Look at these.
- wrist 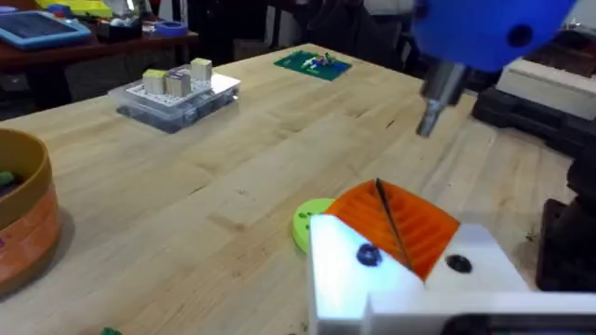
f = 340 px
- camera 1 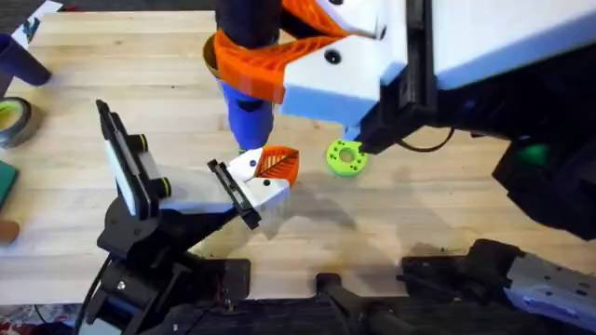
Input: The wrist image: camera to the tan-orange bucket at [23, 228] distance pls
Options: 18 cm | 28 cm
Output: 28 cm
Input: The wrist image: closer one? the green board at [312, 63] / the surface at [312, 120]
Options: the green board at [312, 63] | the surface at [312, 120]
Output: the surface at [312, 120]
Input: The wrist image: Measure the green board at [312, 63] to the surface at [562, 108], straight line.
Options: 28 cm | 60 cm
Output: 60 cm
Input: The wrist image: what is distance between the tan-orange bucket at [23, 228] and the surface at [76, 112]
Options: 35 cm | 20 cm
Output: 35 cm
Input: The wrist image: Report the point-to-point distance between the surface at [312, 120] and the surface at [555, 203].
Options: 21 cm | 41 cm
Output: 41 cm
